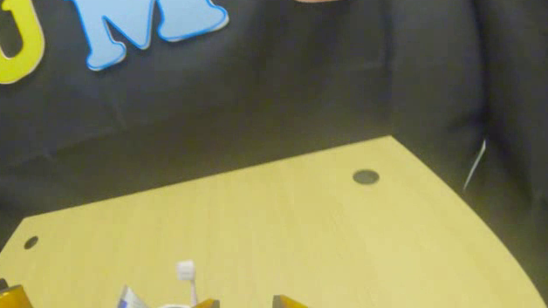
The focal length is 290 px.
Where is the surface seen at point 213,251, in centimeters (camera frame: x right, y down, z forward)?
(-9.5, 17.6, 42.8)

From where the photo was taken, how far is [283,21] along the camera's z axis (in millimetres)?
518

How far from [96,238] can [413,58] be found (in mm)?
843

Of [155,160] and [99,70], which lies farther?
[155,160]

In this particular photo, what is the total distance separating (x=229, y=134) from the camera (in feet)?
2.051

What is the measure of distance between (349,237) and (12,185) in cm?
94.8

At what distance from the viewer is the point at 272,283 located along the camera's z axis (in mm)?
347

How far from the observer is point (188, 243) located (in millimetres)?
458

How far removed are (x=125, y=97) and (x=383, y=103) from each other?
1.859ft

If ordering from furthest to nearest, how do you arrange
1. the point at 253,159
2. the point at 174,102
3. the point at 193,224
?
the point at 253,159, the point at 174,102, the point at 193,224

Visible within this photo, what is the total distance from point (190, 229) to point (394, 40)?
2.023 feet

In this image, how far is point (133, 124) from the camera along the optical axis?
0.590 metres

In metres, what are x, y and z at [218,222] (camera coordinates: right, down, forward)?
(-0.099, 0.140, 0.499)

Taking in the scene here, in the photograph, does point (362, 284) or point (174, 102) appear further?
point (174, 102)

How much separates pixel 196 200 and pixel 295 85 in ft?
1.123

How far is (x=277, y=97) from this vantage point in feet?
1.949

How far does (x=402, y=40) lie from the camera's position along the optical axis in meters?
0.553

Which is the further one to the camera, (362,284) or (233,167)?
(233,167)

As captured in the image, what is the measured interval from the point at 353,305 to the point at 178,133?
0.513 meters

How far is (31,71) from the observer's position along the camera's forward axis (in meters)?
0.490

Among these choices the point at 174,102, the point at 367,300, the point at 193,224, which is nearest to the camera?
the point at 367,300

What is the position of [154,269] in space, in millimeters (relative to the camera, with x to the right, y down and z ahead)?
(-195, 211, 408)

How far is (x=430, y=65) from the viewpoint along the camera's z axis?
1.901 ft
